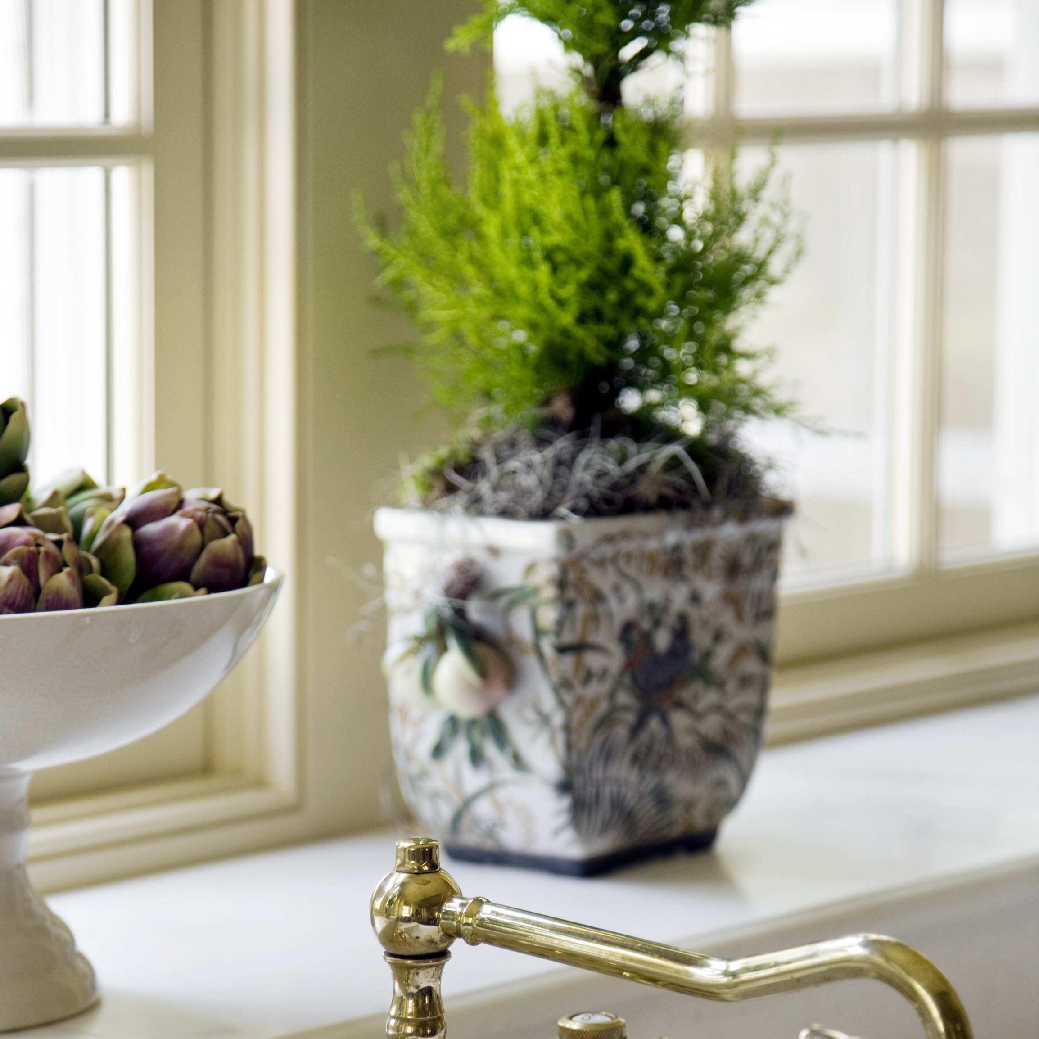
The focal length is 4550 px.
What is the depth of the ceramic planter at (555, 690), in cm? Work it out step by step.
Edges: (387, 687), (769, 687)
Actual span ~ 18.9 cm
Span in the image = 769 - 387 = 382 px
Depth = focal length * actual span / span in the image = 4550 * 18.9 / 382 = 225.1 cm
